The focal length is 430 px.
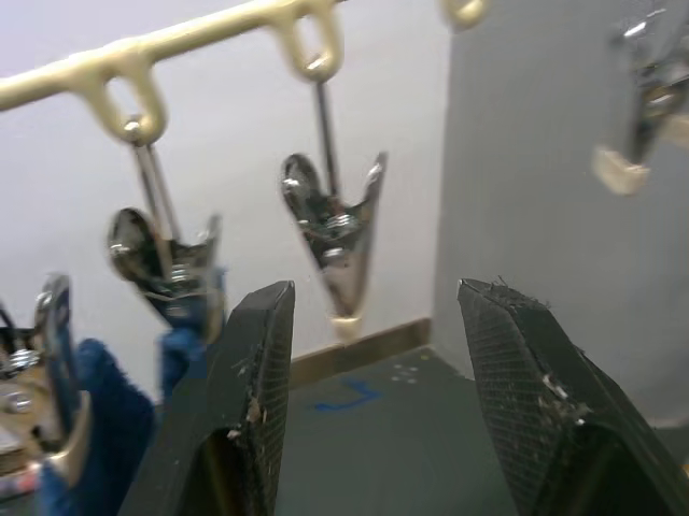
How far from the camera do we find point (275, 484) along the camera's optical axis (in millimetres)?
71

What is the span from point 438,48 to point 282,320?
2.885 feet

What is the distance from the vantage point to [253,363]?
0.068 metres

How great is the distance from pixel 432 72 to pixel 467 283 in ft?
2.769

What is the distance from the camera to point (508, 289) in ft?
0.291

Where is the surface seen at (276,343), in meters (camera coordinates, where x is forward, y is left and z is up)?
(0.075, 0.012, -0.015)

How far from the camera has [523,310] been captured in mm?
79

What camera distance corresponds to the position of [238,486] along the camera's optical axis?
0.062 m

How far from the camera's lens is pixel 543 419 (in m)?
0.064

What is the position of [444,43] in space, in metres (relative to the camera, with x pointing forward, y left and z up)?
(0.829, -0.195, 0.421)

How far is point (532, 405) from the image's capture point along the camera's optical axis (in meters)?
0.067

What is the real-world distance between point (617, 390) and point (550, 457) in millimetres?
14

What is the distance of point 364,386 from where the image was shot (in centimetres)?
101.5
